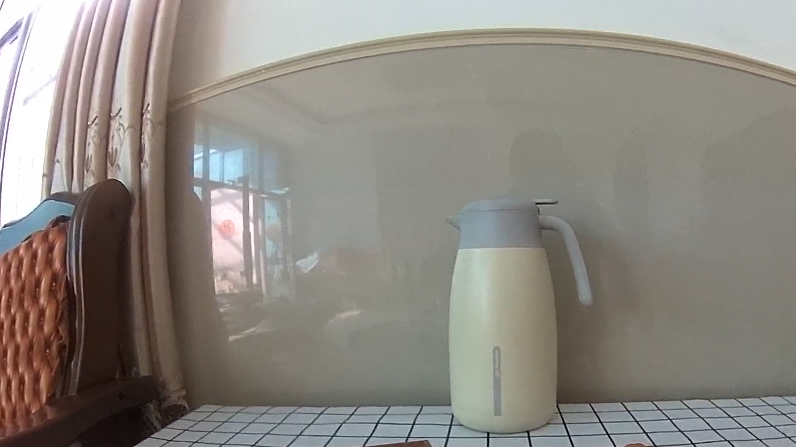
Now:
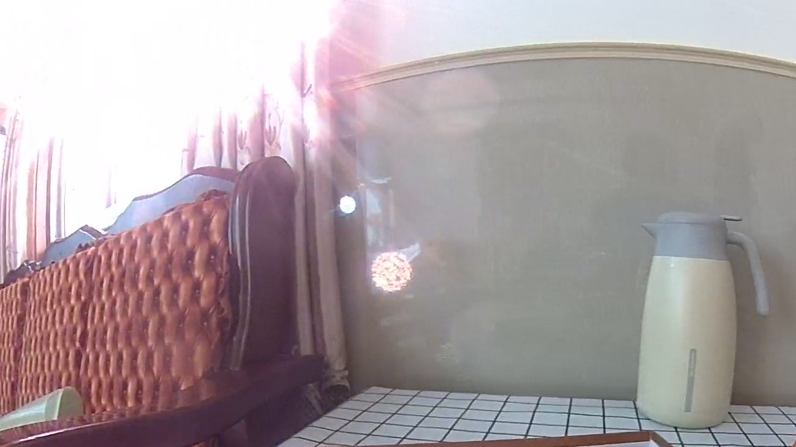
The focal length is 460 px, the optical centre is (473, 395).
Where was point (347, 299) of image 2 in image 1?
[181, 317]
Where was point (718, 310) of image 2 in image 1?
[527, 303]
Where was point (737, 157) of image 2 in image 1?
[569, 139]
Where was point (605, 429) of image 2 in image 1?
[406, 438]
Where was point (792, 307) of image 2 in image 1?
[636, 294]
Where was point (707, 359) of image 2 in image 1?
[516, 357]
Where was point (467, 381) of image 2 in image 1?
[293, 394]
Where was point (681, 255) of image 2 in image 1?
[485, 245]
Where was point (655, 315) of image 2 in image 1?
[458, 313]
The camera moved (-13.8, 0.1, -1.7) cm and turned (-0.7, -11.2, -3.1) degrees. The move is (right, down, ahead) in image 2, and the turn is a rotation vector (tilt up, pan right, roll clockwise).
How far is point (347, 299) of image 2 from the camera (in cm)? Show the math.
In image 1: (181, 317)
Lens distortion: too large to triangulate
Depth by eye ≈ 77.3 cm
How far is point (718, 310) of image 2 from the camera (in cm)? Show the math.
In image 1: (527, 303)
Lens distortion: too large to triangulate
Depth by eye ≈ 50.3 cm
